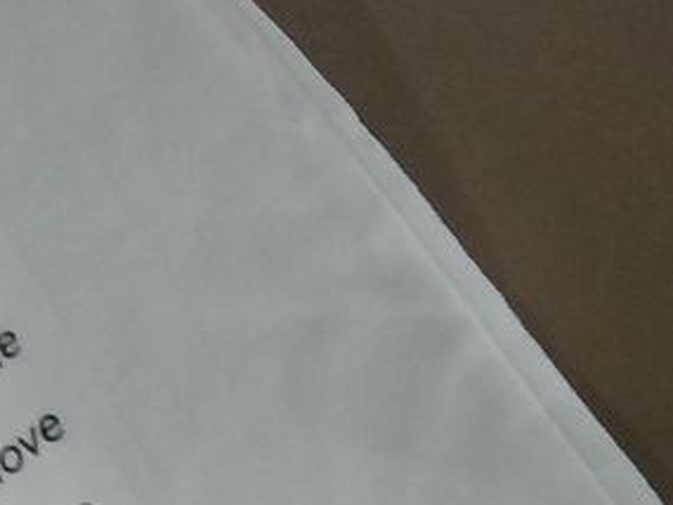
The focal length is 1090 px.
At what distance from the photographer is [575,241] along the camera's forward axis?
21.3 centimetres

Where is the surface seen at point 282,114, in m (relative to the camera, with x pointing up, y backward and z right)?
(0.030, -0.238, -0.012)

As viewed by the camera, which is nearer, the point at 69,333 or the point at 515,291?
the point at 515,291

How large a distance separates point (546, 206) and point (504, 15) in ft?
0.132

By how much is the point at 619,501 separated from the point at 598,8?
0.097 m

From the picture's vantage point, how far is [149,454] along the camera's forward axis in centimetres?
25.1

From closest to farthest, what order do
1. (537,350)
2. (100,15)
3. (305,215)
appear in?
(537,350) → (305,215) → (100,15)

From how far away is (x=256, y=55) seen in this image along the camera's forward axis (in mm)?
240

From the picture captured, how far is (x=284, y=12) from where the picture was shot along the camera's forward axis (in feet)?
0.790

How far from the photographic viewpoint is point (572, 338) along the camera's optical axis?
213mm

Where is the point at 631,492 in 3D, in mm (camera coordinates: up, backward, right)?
(-46, -205, 56)

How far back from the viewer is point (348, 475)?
230 mm

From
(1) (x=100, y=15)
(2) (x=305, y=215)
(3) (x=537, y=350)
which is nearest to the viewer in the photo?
(3) (x=537, y=350)

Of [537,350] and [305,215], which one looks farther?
[305,215]

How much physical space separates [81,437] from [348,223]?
0.083 metres

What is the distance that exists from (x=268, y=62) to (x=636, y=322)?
0.316ft

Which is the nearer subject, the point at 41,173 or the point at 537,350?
the point at 537,350

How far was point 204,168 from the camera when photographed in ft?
0.808

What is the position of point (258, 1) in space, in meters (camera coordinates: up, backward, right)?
(0.055, -0.243, -0.017)

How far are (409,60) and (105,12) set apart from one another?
7.6 centimetres

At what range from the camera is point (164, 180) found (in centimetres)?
25.1

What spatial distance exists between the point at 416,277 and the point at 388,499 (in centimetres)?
4.6

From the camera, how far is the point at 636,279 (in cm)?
20.7
